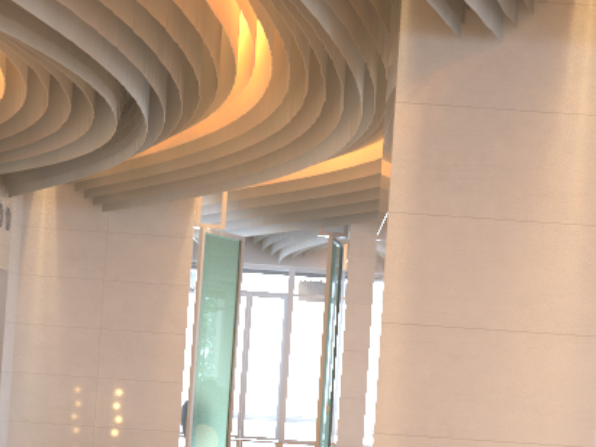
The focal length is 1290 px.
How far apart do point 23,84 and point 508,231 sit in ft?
20.1

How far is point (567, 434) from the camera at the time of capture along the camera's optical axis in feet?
23.4

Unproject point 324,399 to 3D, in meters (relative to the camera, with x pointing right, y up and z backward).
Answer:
(0.35, -2.38, -17.27)

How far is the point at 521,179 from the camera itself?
7309 mm

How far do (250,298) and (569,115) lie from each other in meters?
17.4

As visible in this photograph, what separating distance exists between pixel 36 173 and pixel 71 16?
24.3 feet

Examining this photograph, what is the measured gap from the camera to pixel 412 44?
740 centimetres

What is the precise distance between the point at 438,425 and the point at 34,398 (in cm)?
1081

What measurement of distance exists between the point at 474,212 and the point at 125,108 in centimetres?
556

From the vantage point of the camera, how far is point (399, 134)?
7.35 m

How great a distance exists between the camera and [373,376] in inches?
302

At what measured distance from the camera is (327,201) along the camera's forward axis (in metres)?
16.5

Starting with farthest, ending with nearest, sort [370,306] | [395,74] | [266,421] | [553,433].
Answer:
[266,421] > [370,306] > [395,74] > [553,433]

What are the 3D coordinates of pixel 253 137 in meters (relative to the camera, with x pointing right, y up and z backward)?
(-0.44, 0.84, -12.75)

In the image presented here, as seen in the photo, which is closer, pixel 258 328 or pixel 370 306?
pixel 370 306

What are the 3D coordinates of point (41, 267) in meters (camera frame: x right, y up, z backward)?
(-3.42, -0.60, -17.20)

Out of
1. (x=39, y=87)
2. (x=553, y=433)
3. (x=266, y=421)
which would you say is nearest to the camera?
(x=553, y=433)

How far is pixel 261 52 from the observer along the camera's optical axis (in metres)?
11.5

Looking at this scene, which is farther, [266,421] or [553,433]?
[266,421]

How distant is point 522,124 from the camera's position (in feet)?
24.1

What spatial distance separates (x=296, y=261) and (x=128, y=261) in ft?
23.7

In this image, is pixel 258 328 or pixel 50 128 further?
pixel 258 328

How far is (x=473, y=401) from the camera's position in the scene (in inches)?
282
